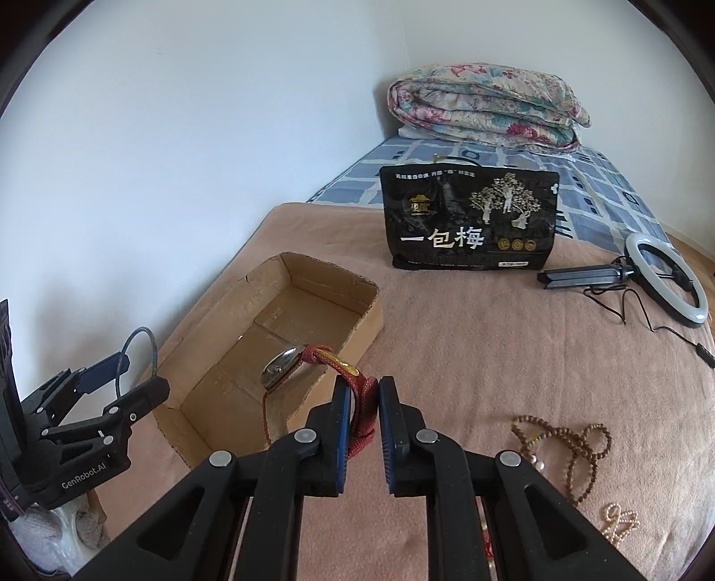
Input: For this image, determine the depth of the bed @ (469, 358). A rough figure will do.
Output: 28 centimetres.
Input: distance from camera to the wristwatch @ (286, 364)? A rough figure will do.
Output: 13 centimetres.
Input: Kindly provide the distance between the point at (280, 112) and the wristwatch @ (286, 364). A rough figure will do.
Output: 60 centimetres.
Input: What's the distance to the point at (481, 165) from the camera position? A rough figure will do.
Output: 65 centimetres.
Input: Under 100 centimetres from the camera, the point at (276, 216)?
Output: Yes.
Input: Do you think the point at (251, 115) or the point at (261, 508) is closer to the camera?
Output: The point at (261, 508).
Input: Tell me which of the point at (211, 303) and the point at (280, 112) is more distant from the lens.
Output: The point at (280, 112).
Input: distance camera the point at (231, 213)
A rough figure will do.
Output: 46 centimetres.
